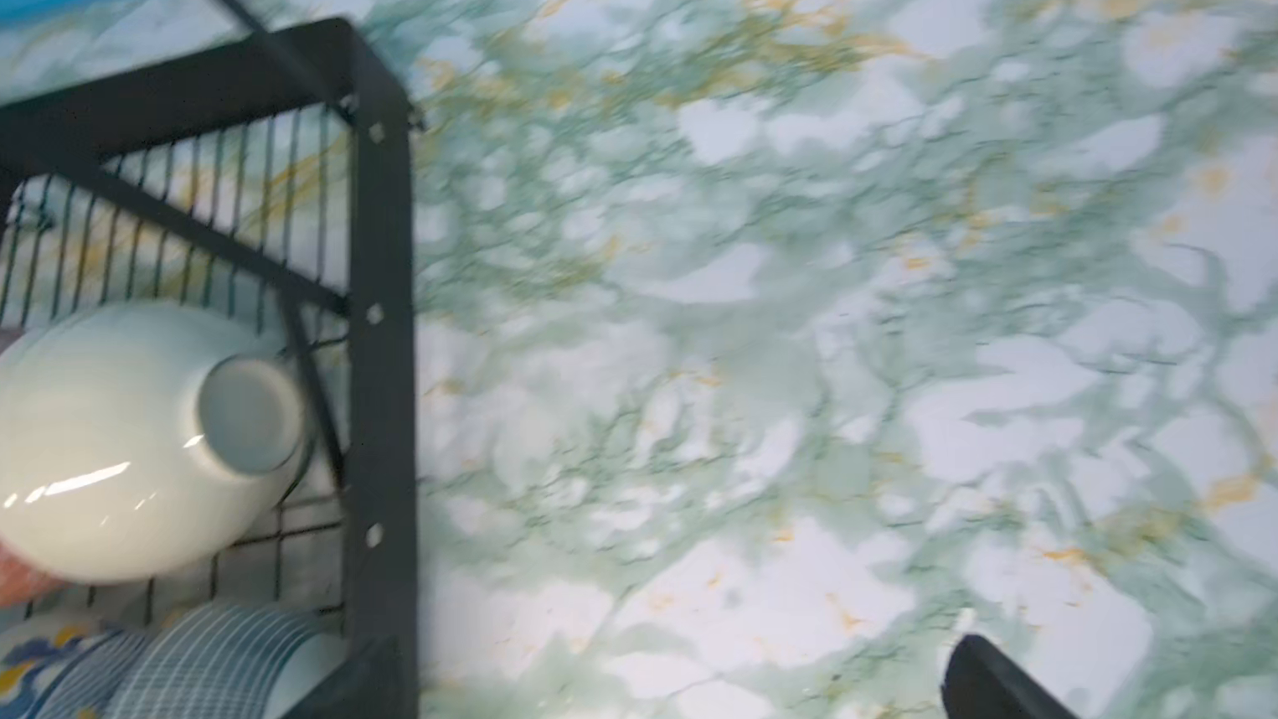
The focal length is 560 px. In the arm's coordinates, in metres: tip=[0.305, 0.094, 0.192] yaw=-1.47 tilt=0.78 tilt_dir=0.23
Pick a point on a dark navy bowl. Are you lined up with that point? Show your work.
Dark navy bowl: at (190, 693)
Where the gripper would land if it went straight down: (709, 587)
Offset right in the picture ≈ -0.166 m
Offset up in the picture ≈ -0.026 m
Picture right, in the arm's axes = (cos(yaw), sin(yaw)) = (cos(-1.47), sin(-1.47)) = (0.101, -0.995)
Picture up, in the arm's axes = (-sin(yaw), cos(yaw)) = (0.995, 0.101)
Move = offset right · picture right + offset up · picture up = -0.166 · (0.101, -0.995) + (-0.026) · (0.995, 0.101) = (-0.043, 0.163) m
Target = tip + move = (0.305, 0.094) + (-0.043, 0.163) = (0.262, 0.257) m
Length of the move = √((-0.043)² + 0.163²) = 0.169 m
Lined up (within 0.02 m)? 0.169 ≥ 0.02, so no
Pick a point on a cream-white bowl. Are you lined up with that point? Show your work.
Cream-white bowl: at (100, 438)
Where the gripper would land if it went straight down: (709, 587)
Offset right in the picture ≈ -0.218 m
Offset up in the picture ≈ 0.051 m
Picture right, in the arm's axes = (cos(yaw), sin(yaw)) = (cos(-1.47), sin(-1.47)) = (0.101, -0.995)
Picture up, in the arm's axes = (-sin(yaw), cos(yaw)) = (0.995, 0.101)
Move = offset right · picture right + offset up · picture up = -0.218 · (0.101, -0.995) + 0.051 · (0.995, 0.101) = (0.029, 0.222) m
Target = tip + move = (0.305, 0.094) + (0.029, 0.222) = (0.334, 0.316) m
Length of the move = √(0.029² + 0.222²) = 0.224 m
Lined up (within 0.02 m)? 0.224 ≥ 0.02, so no
